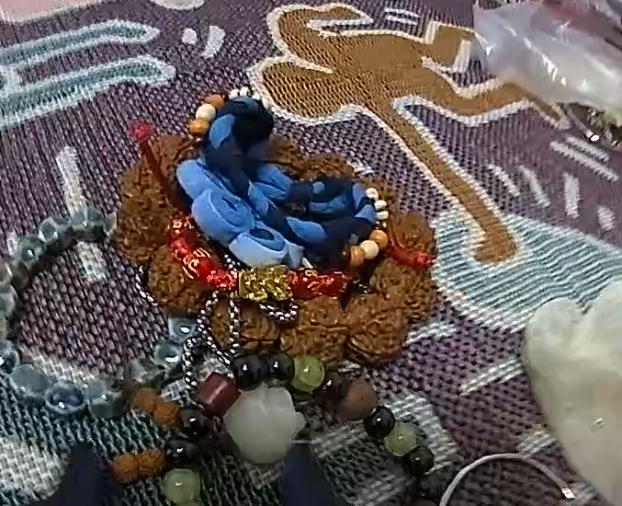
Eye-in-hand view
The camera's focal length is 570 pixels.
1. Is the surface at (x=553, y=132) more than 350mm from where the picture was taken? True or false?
false
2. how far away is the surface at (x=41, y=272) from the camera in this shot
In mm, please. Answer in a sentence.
Measured from the camera, the surface at (x=41, y=272) is 148mm away.
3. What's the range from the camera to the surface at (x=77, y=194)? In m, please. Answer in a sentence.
The surface at (x=77, y=194) lies at roughly 0.172m from the camera.
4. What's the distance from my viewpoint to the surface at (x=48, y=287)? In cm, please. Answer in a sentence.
Along the camera's viewing axis, the surface at (x=48, y=287) is 14.5cm out.
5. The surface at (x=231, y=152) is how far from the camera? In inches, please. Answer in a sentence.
The surface at (x=231, y=152) sits 5.5in from the camera.
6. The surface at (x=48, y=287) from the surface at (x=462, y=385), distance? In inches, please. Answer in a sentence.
Going straight from the surface at (x=48, y=287) to the surface at (x=462, y=385) covers 4.8in.
